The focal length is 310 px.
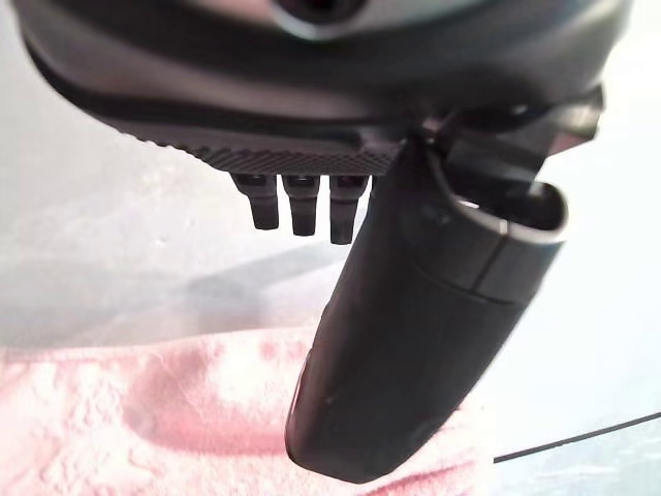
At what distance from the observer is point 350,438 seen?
79mm

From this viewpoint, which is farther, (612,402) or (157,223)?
(612,402)

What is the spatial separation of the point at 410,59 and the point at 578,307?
1.552ft

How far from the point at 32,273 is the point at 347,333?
0.331 m

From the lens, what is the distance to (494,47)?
39mm

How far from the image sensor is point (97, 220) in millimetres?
285

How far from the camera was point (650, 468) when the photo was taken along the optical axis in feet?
1.238

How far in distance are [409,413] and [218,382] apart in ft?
0.662

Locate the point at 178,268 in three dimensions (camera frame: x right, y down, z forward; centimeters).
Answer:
(-14.8, 0.7, 29.6)

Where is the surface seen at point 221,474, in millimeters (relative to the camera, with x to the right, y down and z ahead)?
(-74, 143, 207)

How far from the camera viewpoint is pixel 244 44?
4.1 centimetres

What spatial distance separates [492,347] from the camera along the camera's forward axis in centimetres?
6.1

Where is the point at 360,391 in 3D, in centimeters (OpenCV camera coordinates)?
(0.7, 3.0, 7.1)

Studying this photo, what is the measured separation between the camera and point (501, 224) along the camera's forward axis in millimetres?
48

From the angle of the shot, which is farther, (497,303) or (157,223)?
(157,223)

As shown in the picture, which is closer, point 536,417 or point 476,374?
point 476,374

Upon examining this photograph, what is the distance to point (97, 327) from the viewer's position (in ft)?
0.899

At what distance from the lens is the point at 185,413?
0.222 meters

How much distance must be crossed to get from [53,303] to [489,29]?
0.356 meters

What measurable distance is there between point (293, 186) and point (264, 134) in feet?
0.315

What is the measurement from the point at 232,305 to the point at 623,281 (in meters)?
0.501

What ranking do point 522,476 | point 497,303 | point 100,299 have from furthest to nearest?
1. point 522,476
2. point 100,299
3. point 497,303

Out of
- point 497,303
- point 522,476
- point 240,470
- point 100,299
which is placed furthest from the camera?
point 522,476
